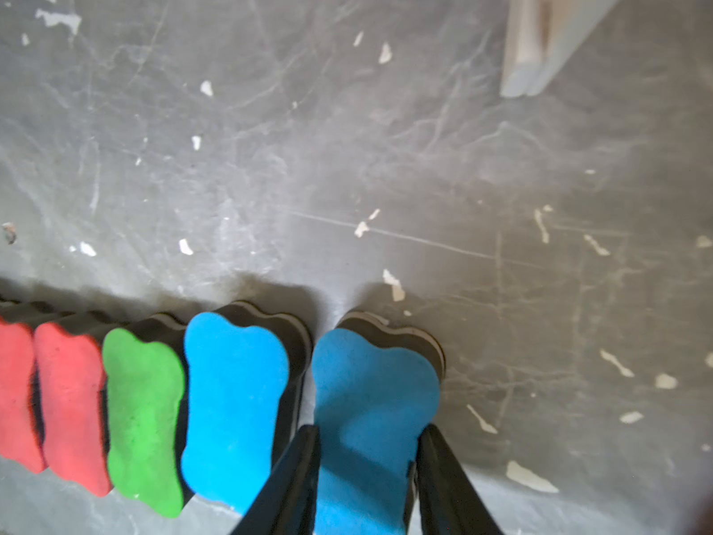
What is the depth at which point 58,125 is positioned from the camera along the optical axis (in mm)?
135

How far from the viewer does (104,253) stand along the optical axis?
0.457ft

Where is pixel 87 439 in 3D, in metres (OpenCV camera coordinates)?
(-0.116, 0.069, 0.132)

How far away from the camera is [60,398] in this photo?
0.132 metres

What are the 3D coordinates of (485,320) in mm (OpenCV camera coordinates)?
(42, 16, 97)

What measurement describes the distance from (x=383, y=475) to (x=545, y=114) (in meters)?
0.108

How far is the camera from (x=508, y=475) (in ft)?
0.337

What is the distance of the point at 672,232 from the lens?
0.080m

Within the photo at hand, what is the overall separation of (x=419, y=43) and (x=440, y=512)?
4.57 inches

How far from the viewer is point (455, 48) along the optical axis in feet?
0.287

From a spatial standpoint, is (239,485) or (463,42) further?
(239,485)

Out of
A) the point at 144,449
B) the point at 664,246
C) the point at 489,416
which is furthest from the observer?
the point at 144,449

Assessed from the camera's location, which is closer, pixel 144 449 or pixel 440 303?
pixel 440 303

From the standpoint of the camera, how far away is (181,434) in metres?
0.119

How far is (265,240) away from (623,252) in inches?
4.52

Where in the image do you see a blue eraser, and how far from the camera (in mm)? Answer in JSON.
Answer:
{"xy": [372, 407], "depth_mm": 87}

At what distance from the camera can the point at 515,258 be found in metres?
0.092

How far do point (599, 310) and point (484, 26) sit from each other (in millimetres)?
84
